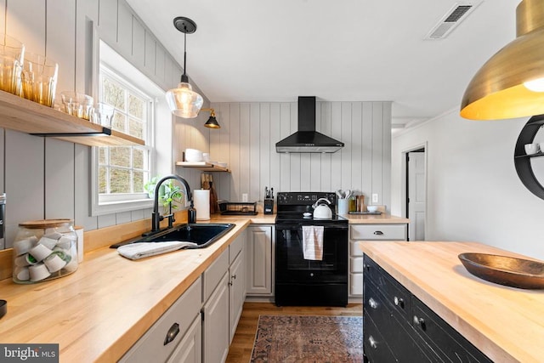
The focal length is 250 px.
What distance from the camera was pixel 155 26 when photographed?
5.83 ft

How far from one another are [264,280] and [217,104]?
233cm

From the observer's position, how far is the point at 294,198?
3.21 m

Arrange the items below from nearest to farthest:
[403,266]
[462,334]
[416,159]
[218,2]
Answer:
[462,334]
[403,266]
[218,2]
[416,159]

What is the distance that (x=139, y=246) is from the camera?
4.12 ft

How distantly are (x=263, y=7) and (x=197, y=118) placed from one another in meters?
1.57

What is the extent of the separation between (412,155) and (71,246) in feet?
18.6

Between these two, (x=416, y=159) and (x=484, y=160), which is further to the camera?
(x=416, y=159)

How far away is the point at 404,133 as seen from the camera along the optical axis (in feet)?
17.3

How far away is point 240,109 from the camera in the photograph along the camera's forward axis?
132 inches

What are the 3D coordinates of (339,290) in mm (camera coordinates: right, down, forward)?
(699, 1125, 2553)

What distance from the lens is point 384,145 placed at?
3.26m

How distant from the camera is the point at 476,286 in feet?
2.87

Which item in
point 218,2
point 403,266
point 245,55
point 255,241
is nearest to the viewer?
point 403,266

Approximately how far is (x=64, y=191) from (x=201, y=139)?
1.96 meters

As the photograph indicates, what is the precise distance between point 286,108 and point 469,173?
2.74m

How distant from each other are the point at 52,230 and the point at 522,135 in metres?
3.86

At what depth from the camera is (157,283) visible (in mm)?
868

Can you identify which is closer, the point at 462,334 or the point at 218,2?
the point at 462,334

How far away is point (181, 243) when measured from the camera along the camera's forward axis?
136 cm

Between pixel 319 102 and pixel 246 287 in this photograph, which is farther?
pixel 319 102

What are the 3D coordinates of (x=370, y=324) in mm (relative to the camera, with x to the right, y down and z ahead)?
(588, 855, 1478)

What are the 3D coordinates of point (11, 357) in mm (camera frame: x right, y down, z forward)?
(-519, 351, 492)
